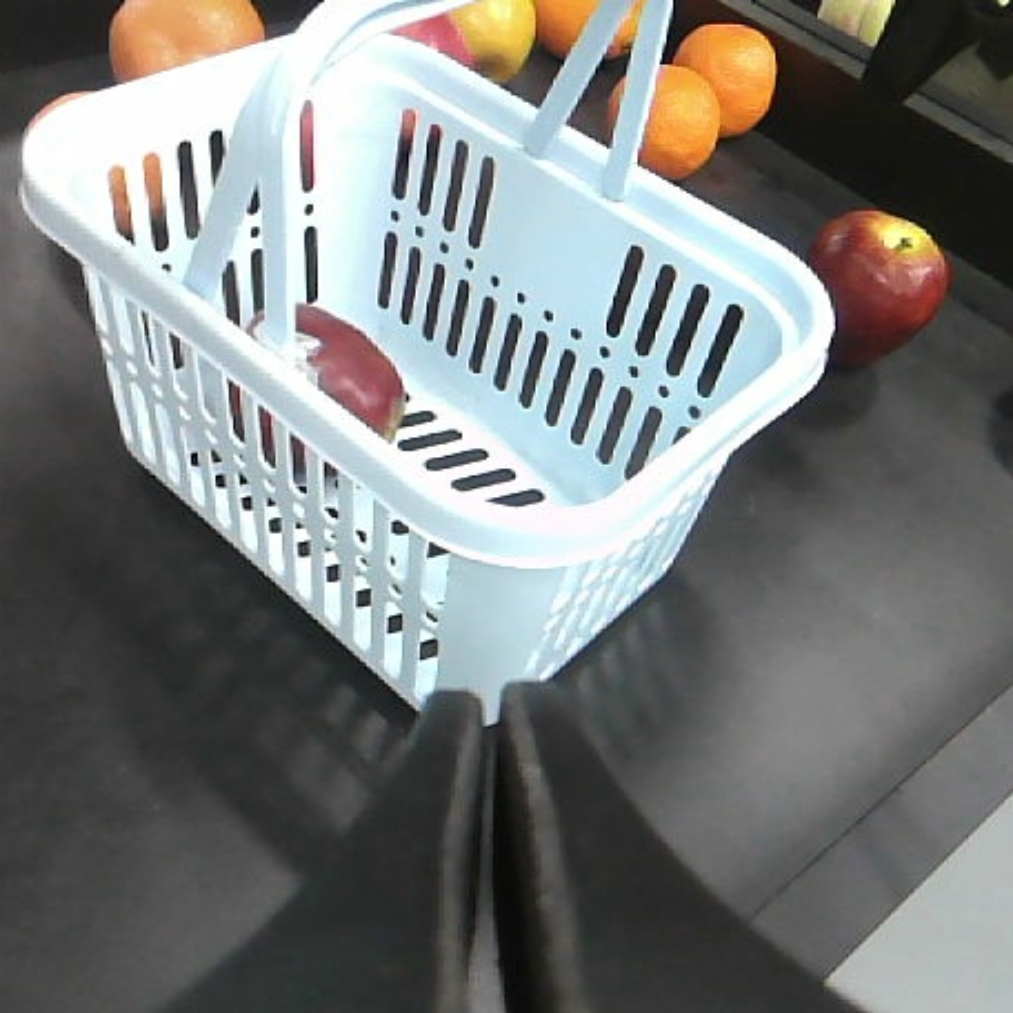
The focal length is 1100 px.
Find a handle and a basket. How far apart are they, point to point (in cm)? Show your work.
Handle: at (278, 89), depth ≈ 28.3 cm
Basket: at (589, 332), depth ≈ 48.3 cm
Gap in the image plane ≈ 10.3 cm
Depth gap = 48.3 - 28.3 = 20.0 cm
Straight-line distance = √(gap in the image plane² + depth gap²) = √(10.3² + 20.0²) = 22.5 cm
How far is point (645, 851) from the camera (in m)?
0.083
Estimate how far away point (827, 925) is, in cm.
35.3
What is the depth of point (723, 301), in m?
0.428
